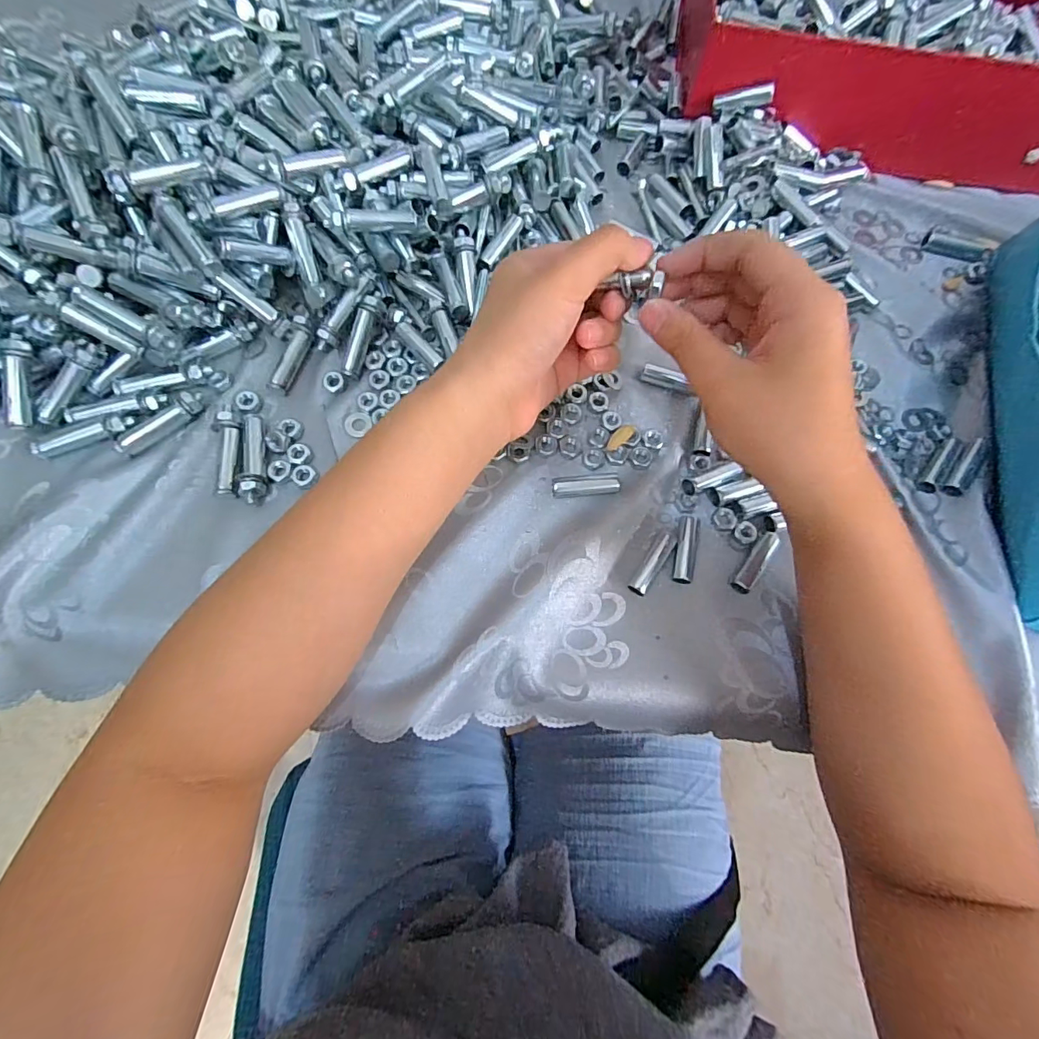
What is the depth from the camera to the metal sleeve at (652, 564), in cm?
27.9
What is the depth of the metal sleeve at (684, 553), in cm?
28.3
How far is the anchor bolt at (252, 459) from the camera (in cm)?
28.5
